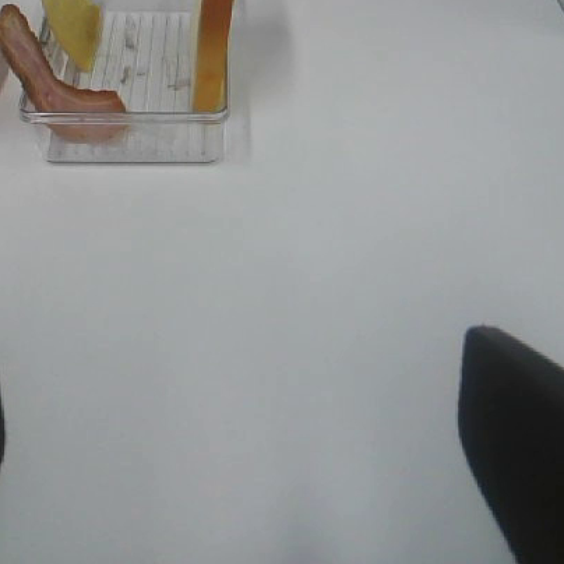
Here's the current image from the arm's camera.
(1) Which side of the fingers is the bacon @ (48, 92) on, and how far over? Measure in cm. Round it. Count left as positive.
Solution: 10
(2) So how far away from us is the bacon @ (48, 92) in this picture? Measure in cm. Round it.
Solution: 45
